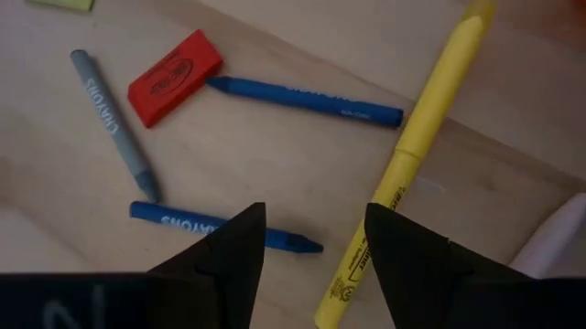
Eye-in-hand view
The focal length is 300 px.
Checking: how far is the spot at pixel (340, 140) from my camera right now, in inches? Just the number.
5.1

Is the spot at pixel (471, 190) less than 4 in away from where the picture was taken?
Nope.

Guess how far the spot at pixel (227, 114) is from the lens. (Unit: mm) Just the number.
141

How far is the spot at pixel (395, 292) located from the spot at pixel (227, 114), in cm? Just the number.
10.3

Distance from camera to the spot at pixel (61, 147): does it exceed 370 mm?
Nope.

